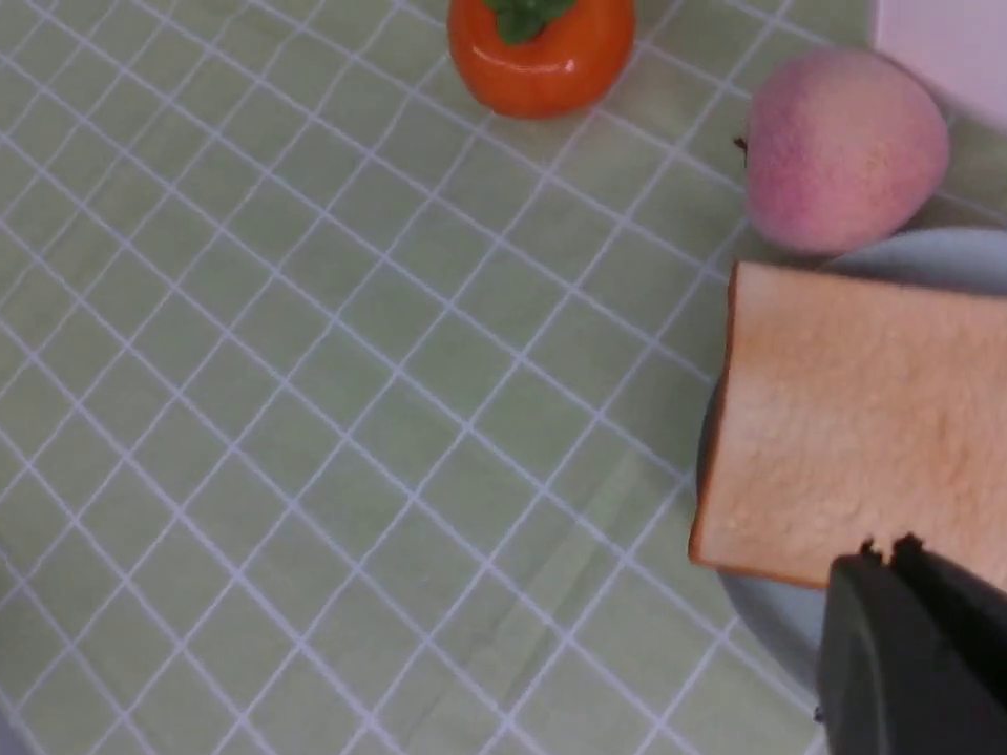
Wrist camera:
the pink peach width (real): 3.0 inches
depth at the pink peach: 14.0 inches
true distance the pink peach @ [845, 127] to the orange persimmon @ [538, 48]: 5.9 inches
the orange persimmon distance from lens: 17.2 inches
